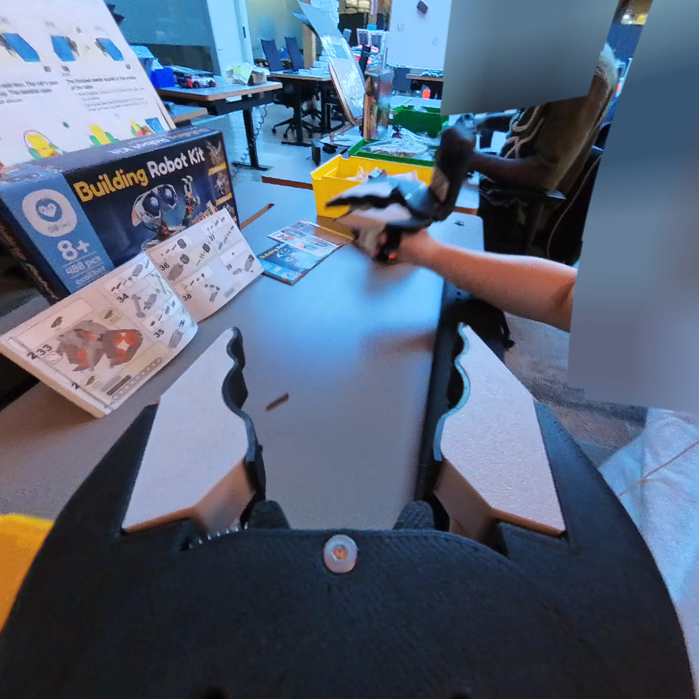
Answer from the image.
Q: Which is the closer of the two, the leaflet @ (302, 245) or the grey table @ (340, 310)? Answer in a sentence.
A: That's the grey table.
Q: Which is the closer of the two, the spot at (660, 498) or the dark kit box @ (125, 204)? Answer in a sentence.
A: That's the spot at (660, 498).
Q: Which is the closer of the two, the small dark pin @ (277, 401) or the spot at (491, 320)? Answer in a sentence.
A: That's the small dark pin @ (277, 401).
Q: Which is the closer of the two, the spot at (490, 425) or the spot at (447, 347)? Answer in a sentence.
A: That's the spot at (490, 425).
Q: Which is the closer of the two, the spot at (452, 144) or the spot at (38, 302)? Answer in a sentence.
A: That's the spot at (452, 144).
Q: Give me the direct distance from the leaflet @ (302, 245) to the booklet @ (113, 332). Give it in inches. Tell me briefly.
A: Around 16.6 inches, point to point.
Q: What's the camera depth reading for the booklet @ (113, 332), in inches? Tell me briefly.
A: Somewhere near 14.4 inches.
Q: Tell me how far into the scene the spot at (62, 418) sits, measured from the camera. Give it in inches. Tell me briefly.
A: Somewhere near 13.9 inches.
